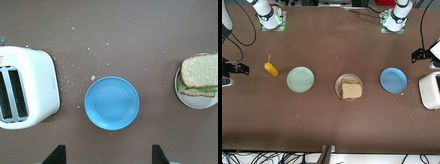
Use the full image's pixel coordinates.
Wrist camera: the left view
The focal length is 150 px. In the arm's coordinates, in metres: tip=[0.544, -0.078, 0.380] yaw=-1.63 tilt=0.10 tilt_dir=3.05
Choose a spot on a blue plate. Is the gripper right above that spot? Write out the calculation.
Blue plate: at (111, 103)
Spot straight below the gripper: (116, 90)
Gap right in the picture ≈ -0.018 m
Gap up in the picture ≈ -0.049 m
Picture right, in the arm's axes = (cos(yaw), sin(yaw)) = (cos(-1.63), sin(-1.63)) = (-0.059, -0.998)
Picture up, in the arm's axes = (-sin(yaw), cos(yaw)) = (0.998, -0.059)
Move = gap right × picture right + gap up × picture up = -0.018 × (-0.059, -0.998) + (-0.049) × (0.998, -0.059) = (-0.048, 0.021) m
Target = tip + move = (0.544, -0.078) + (-0.048, 0.021) = (0.496, -0.057) m
Length of the move = √((-0.048)² + 0.021²) = 0.052 m
Lined up (within 0.02 m)? 0.052 ≥ 0.02, so no
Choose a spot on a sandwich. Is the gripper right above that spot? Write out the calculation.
Sandwich: at (204, 70)
Spot straight below the gripper: (116, 90)
Gap right in the picture ≈ 0.291 m
Gap up in the picture ≈ 0.066 m
Picture right, in the arm's axes = (cos(yaw), sin(yaw)) = (cos(-1.63), sin(-1.63)) = (-0.059, -0.998)
Picture up, in the arm's axes = (-sin(yaw), cos(yaw)) = (0.998, -0.059)
Move = gap right × picture right + gap up × picture up = 0.291 × (-0.059, -0.998) + 0.066 × (0.998, -0.059) = (0.049, -0.294) m
Target = tip + move = (0.544, -0.078) + (0.049, -0.294) = (0.593, -0.372) m
Length of the move = √(0.049² + (-0.294)²) = 0.298 m
Lined up (within 0.02 m)? 0.298 ≥ 0.02, so no
